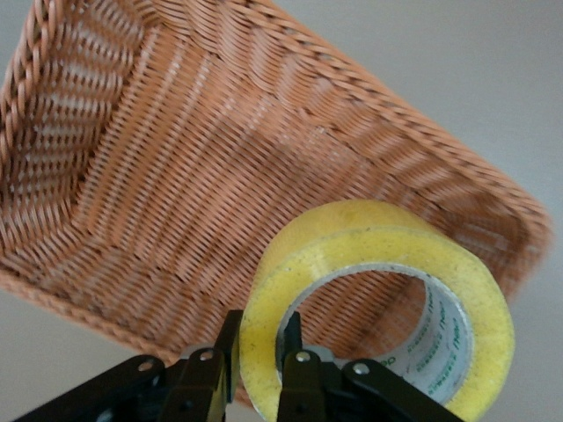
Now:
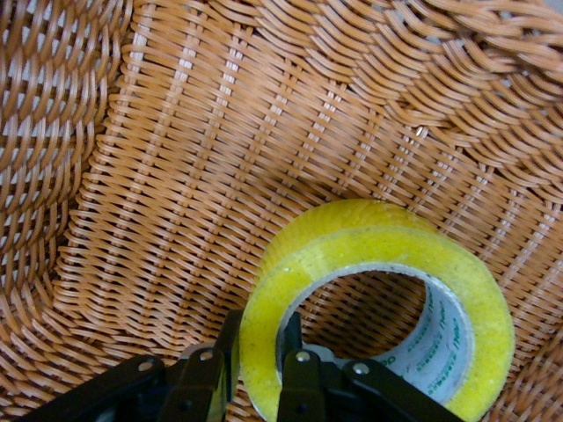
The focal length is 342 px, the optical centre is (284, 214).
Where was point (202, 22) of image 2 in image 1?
[185, 48]
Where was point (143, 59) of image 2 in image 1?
[146, 66]
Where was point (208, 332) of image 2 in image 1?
[173, 253]
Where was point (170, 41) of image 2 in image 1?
[164, 57]
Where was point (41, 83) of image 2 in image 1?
[84, 77]
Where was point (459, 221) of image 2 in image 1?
[346, 193]
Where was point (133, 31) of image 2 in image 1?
[141, 48]
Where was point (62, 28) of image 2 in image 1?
[100, 47]
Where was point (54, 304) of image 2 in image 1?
[72, 222]
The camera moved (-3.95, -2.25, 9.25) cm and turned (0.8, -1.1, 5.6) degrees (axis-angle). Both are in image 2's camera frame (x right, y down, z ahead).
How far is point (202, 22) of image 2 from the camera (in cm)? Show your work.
Match in image 1: (185, 48)
Lens distortion: small
With the camera's turn undone = (185, 48) rotated by (-0.8, 1.1, -5.6) degrees = (177, 65)
Disparity in y = 65 - 22 = 43 px
Pixels from centre = 65 - 214 = -149 px
Depth = (focal length * move down - pixels from centre * move ahead) / disparity = (342 * (-2.25) - (-149) * 9.25) / 43 = (-769.5 - (-1378.25)) / 43 = 608.75 / 43 = 14.2 cm
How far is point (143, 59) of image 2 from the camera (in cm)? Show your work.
Match in image 1: (146, 66)
Lens distortion: small
With the camera's turn undone = (146, 66) rotated by (-0.8, 1.1, -5.6) degrees = (141, 86)
Disparity in y = 86 - 59 = 27 px
Pixels from centre = 86 - 214 = -128 px
Depth = (focal length * move down - pixels from centre * move ahead) / disparity = (342 * (-2.25) - (-128) * 9.25) / 27 = (-769.5 - (-1184)) / 27 = 414.5 / 27 = 15.4 cm
